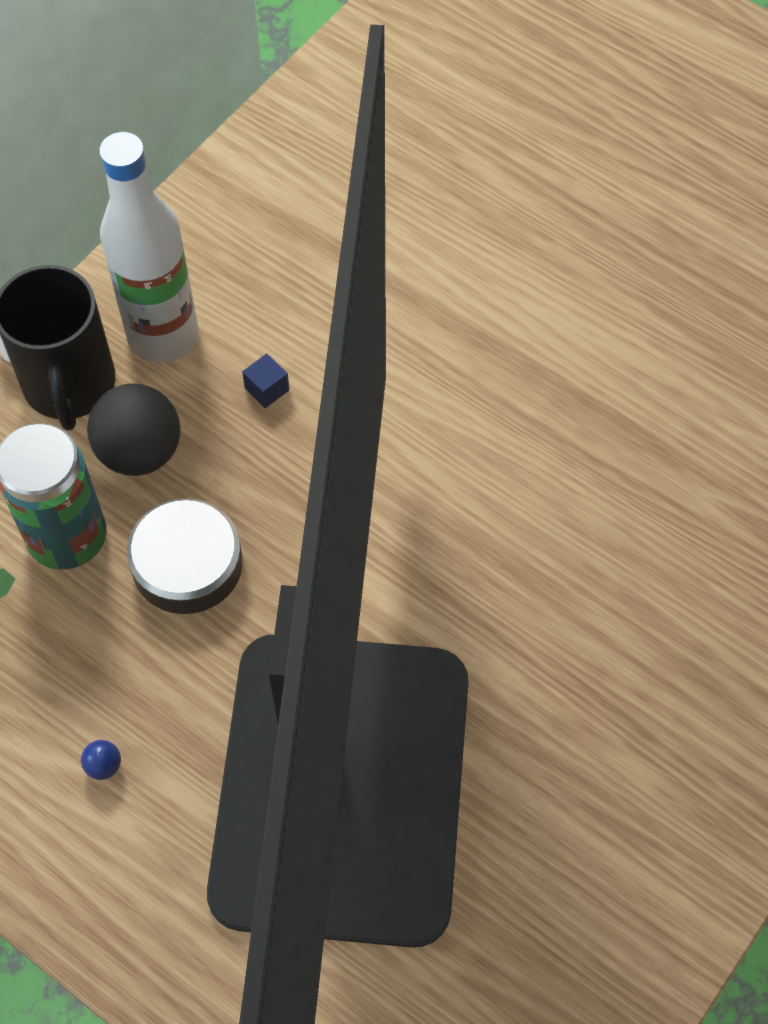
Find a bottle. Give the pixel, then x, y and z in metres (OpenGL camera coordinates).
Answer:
(145, 257), at (-0.178, 0.190, -1.198)

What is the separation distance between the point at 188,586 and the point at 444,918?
0.304 m

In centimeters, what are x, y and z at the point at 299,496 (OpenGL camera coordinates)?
(-6.6, 1.2, -126.5)

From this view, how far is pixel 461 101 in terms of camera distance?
144.9cm

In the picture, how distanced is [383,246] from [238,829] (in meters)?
0.418

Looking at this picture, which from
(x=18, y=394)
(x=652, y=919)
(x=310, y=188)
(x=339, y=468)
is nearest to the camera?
(x=339, y=468)

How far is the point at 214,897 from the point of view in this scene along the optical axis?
1.110 metres

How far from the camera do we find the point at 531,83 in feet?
4.786

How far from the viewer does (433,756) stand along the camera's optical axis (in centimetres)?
115.6

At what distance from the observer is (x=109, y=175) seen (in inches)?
44.84

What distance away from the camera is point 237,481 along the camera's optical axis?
127.1 cm

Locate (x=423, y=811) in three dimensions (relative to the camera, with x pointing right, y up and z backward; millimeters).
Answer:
(28, -212, -1138)

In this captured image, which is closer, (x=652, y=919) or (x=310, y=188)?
(x=652, y=919)

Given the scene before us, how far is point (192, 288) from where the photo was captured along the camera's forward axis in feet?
4.451

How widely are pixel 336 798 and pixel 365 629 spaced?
0.205 meters

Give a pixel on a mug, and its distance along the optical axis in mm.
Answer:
(49, 320), 1300 mm

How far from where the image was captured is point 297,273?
4.473 feet

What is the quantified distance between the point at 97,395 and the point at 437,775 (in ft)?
1.355

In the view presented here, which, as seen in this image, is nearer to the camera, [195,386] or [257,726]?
[257,726]
